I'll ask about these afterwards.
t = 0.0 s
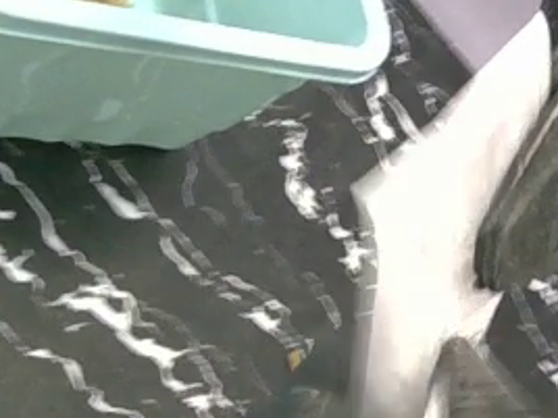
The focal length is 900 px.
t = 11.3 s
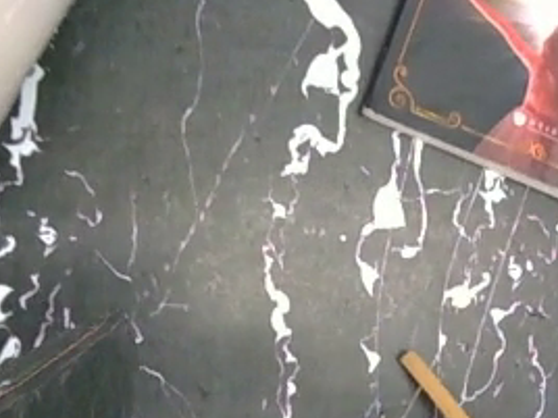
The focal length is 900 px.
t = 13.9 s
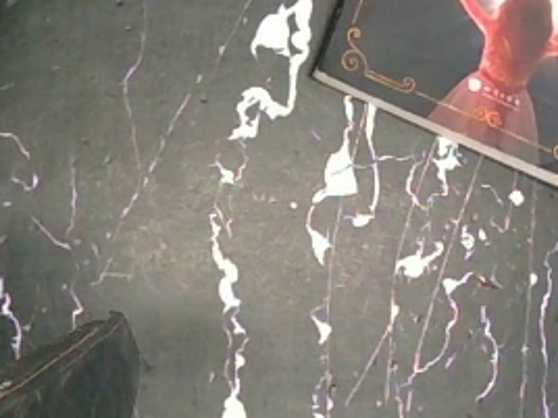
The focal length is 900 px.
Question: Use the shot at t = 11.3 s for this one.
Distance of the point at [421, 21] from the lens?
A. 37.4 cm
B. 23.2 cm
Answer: A

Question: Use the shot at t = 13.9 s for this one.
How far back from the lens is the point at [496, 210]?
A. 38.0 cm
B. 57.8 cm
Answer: A

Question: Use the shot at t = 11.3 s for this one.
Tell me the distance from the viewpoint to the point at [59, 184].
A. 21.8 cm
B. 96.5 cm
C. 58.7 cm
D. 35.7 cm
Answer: D

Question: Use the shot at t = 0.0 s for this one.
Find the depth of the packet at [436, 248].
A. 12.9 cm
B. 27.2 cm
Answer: A

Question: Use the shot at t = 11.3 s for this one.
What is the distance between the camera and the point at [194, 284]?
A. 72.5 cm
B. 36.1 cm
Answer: B

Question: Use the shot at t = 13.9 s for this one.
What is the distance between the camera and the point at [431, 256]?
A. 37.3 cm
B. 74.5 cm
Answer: A

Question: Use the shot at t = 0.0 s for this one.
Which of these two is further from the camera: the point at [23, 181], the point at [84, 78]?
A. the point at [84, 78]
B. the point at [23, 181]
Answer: B

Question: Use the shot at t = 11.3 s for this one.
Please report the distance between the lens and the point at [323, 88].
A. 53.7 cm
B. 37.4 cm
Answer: B

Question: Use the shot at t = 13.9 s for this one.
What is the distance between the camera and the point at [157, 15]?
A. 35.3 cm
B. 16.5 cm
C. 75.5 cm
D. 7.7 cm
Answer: A

